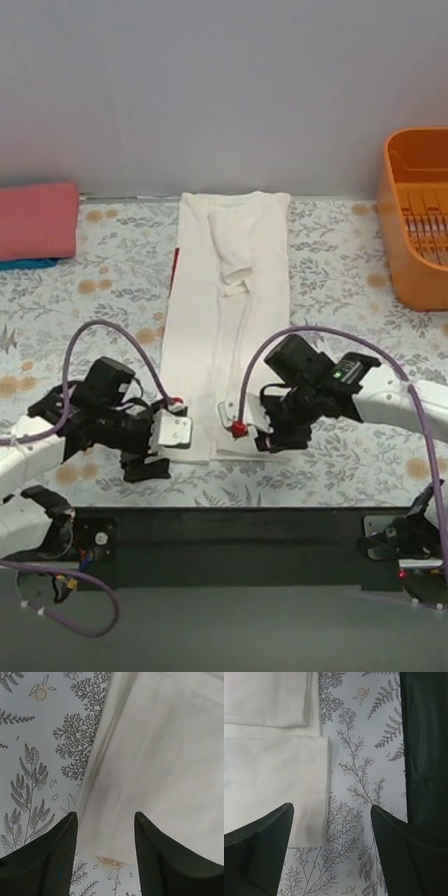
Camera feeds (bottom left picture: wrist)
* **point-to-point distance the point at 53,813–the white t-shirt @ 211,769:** 12.1 cm.
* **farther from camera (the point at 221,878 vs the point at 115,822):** The point at 115,822.
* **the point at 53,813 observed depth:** 19.0 cm.
